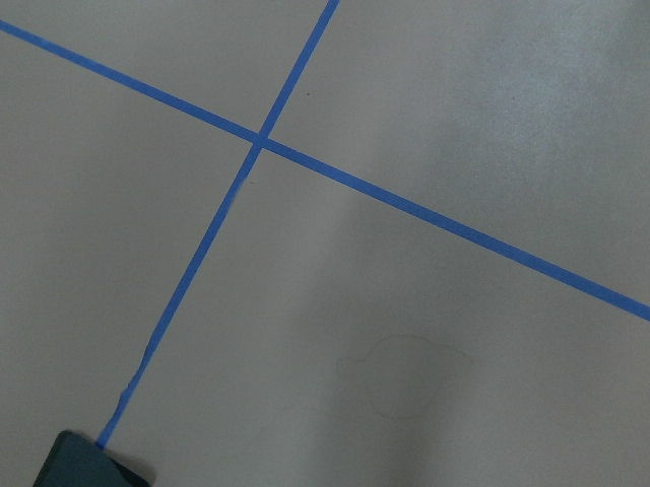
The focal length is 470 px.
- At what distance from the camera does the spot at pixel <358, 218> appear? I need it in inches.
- 16 inches
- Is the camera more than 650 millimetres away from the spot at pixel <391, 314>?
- nope
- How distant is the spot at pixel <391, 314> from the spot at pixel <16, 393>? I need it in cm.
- 36 centimetres
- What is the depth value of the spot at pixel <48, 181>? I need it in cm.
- 46 centimetres
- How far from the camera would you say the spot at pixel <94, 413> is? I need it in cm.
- 42 centimetres
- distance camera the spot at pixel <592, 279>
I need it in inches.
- 14 inches
